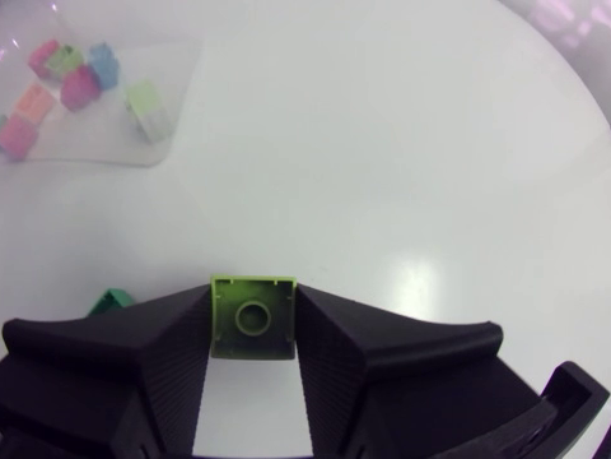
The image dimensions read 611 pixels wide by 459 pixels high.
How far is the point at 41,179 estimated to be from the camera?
16.2 cm

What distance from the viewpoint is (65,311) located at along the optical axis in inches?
5.63

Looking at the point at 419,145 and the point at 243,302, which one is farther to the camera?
the point at 419,145

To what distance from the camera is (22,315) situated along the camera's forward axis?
13.5 centimetres

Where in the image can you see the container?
(167, 94)

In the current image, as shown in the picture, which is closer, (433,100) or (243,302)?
(243,302)

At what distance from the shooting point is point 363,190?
0.19 m

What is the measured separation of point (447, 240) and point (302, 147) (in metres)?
0.12

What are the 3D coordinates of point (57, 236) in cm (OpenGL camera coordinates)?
(-17.8, -0.8, -15.5)

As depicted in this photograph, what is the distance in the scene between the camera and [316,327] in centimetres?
7.6

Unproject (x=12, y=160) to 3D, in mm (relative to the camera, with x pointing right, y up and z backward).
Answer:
(-273, 64, -161)

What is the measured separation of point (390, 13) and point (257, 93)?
7.96 inches

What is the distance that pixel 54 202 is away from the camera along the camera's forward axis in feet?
0.53

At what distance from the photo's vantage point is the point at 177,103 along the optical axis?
191 mm

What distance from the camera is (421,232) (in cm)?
18.7

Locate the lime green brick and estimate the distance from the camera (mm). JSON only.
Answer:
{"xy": [252, 318], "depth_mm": 103}

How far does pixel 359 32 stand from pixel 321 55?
0.198 ft

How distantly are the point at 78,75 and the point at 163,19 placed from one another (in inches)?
4.51

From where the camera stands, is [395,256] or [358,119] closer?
[395,256]
